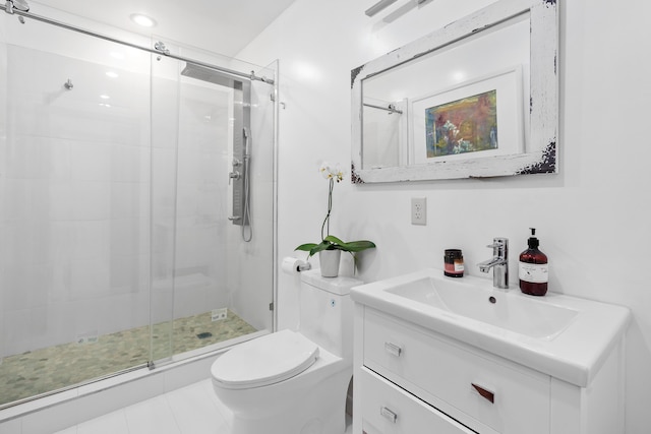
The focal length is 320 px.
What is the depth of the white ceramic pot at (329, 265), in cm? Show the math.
Opposite edges: (329, 250), (329, 278)
Real size ≈ 14.1 cm
Size in pixels = 278 - 250 = 28 px
Depth = focal length · real size / size in pixels = 320 · 14.1 / 28 = 161.1 cm
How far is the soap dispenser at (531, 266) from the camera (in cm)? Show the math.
Opposite edges: (533, 227), (533, 295)
Real size ≈ 20.4 cm
Size in pixels = 295 - 227 = 68 px
Depth = focal length · real size / size in pixels = 320 · 20.4 / 68 = 96.0 cm
